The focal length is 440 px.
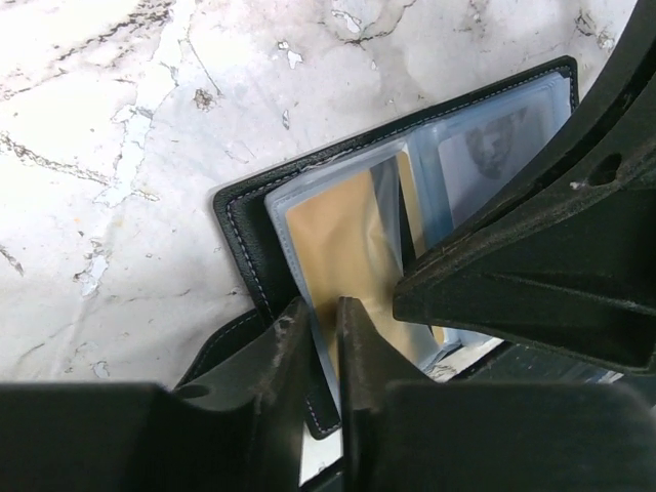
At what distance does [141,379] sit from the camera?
0.458 ft

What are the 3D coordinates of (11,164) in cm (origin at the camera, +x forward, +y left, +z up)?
(11.4, 7.9, 2.0)

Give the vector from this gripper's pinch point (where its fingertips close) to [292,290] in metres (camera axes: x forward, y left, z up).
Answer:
(0.004, 0.012, 0.005)

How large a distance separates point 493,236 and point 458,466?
0.105m

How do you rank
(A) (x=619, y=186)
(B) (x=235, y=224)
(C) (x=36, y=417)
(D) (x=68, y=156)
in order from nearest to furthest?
(C) (x=36, y=417) → (A) (x=619, y=186) → (D) (x=68, y=156) → (B) (x=235, y=224)

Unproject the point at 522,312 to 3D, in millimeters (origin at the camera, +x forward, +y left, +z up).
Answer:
(139, -62, -21)

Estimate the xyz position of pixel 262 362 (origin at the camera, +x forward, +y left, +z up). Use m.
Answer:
(0.089, 0.013, -0.023)

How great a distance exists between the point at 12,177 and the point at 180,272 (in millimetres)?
48

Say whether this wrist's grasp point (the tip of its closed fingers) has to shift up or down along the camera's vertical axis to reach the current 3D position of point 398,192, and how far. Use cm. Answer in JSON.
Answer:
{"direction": "up", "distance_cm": 4.0}

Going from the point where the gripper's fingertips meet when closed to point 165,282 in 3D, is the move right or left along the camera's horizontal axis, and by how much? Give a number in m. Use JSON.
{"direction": "left", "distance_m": 0.049}

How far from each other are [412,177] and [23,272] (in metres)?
0.123

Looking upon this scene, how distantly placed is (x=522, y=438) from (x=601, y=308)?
0.120 meters

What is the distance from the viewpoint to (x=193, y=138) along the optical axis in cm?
13.0

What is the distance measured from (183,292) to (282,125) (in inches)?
2.37

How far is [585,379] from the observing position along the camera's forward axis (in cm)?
24.7

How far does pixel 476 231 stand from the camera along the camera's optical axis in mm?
138

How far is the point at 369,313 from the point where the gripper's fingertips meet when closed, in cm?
2.2

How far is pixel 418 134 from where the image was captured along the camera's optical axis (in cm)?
15.9

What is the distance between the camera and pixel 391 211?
16.0cm

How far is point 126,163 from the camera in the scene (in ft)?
0.408

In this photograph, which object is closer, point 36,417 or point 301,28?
point 36,417

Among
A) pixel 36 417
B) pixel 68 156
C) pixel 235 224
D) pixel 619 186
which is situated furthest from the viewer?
pixel 235 224

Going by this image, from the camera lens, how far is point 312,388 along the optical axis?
0.163m

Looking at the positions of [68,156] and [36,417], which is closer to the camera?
[36,417]

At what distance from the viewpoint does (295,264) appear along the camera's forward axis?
147mm

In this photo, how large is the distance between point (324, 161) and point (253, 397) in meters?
0.095

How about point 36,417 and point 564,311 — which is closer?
point 36,417
